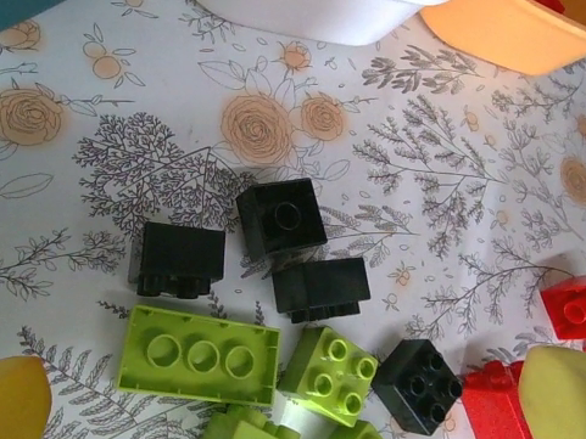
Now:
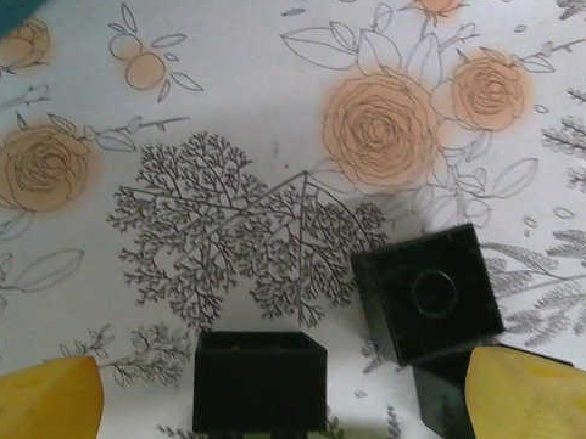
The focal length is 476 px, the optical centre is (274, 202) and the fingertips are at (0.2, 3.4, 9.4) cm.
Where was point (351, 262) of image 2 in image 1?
[236, 204]
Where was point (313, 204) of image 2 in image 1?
[213, 168]
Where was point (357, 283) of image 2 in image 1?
[240, 219]
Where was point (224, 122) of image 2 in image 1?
[158, 108]
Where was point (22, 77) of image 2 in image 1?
[18, 55]
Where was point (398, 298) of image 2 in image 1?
[267, 215]
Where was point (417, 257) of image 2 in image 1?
[278, 194]
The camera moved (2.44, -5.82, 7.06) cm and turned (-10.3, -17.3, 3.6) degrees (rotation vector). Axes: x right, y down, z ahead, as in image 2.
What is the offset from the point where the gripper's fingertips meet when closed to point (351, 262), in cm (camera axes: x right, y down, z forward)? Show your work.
In image 1: (236, 204)
Lens distortion: small
Corrected for the turn = (236, 204) rotated by (10.3, 17.3, -3.6) degrees = (380, 114)
Disparity in y = 114 - 262 = -148 px
Pixels from centre = 114 - 202 = -88 px
Depth = (focal length * move down - pixels from centre * move ahead) / disparity = (476 * (-5.82) - (-88) * 7.06) / (-148) = (-2770.32 - (-621.28)) / (-148) = -2149.04 / (-148) = 14.5 cm
Right of the camera = (x - centre x) * depth / focal length = (351 - 274) * 14.5 / 476 = 2.3 cm
Down from the camera = (y - centre y) * depth / focal length = (262 - 202) * 14.5 / 476 = 1.8 cm
From the fingertips = (right, down, depth) - fingertips = (2.3, 1.8, 14.5) - (0.2, 3.4, 9.4) = (2.1, -1.6, 5.1) cm
Between the fingers? no
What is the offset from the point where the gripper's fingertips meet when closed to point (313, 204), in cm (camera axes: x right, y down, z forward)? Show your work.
In image 1: (213, 168)
Lens distortion: small
Corrected for the turn = (213, 168) rotated by (10.3, 17.3, -3.6) degrees = (354, 78)
Disparity in y = 78 - 204 = -126 px
Pixels from centre = 78 - 202 = -124 px
Depth = (focal length * move down - pixels from centre * move ahead) / disparity = (476 * (-5.82) - (-124) * 7.06) / (-126) = (-2770.32 - (-875.44)) / (-126) = -1894.88 / (-126) = 15.0 cm
Right of the camera = (x - centre x) * depth / focal length = (313 - 274) * 15.0 / 476 = 1.2 cm
Down from the camera = (y - centre y) * depth / focal length = (204 - 202) * 15.0 / 476 = 0.1 cm
From the fingertips = (right, down, depth) - fingertips = (1.2, 0.1, 15.0) - (0.2, 3.4, 9.4) = (1.0, -3.3, 5.6) cm
Between the fingers? no
